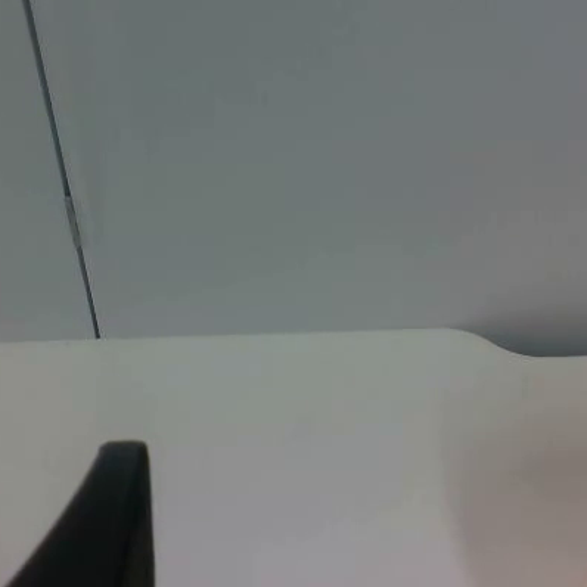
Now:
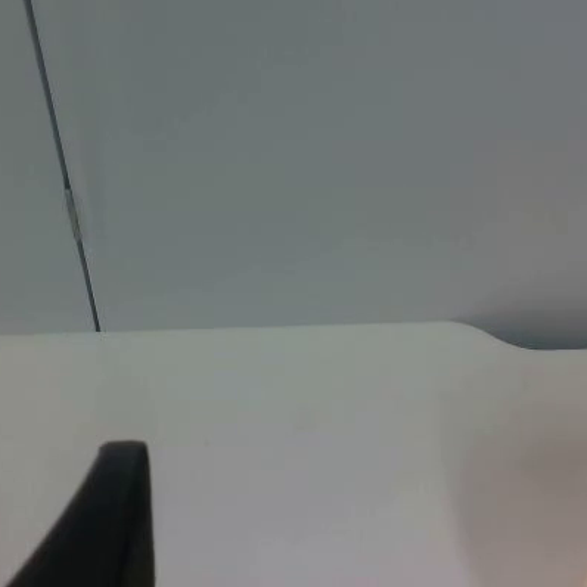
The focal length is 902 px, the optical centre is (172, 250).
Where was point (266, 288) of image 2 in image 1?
[265, 294]
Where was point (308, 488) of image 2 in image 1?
[308, 496]
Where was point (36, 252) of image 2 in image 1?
[35, 259]
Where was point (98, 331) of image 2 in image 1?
[97, 337]
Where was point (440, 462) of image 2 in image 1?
[440, 469]
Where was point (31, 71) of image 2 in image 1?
[30, 77]
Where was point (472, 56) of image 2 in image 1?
[471, 63]
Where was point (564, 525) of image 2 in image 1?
[564, 533]
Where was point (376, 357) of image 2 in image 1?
[376, 364]
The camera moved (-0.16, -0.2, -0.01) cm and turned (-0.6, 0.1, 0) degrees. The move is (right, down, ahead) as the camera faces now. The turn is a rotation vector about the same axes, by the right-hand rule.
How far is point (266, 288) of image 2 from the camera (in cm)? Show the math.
Same point in image 1: (265, 294)
Lens distortion: small
Corrected for the turn = (265, 294) rotated by (0.6, -0.1, 0) degrees = (263, 285)
Parallax in x = 263 - 266 = -3 px, too small to triangulate
Depth ≈ 63.9 cm
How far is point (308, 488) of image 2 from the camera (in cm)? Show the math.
Same point in image 1: (308, 496)
Lens distortion: small
Corrected for the turn = (308, 496) rotated by (0.6, -0.1, 0) degrees = (306, 486)
Parallax in x = 306 - 308 = -2 px, too small to triangulate
Depth ≈ 57.1 cm
